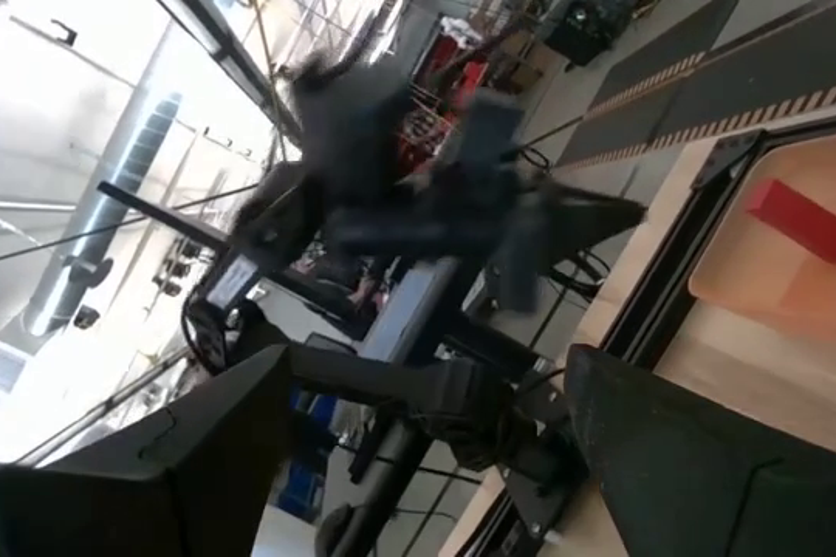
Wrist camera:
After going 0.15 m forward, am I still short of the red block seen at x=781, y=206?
yes
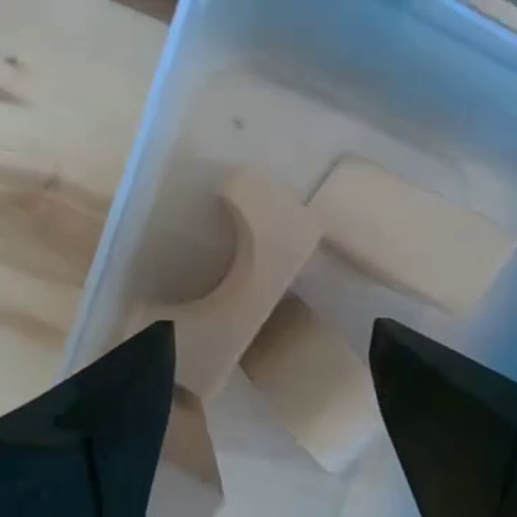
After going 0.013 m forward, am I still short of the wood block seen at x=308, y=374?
yes
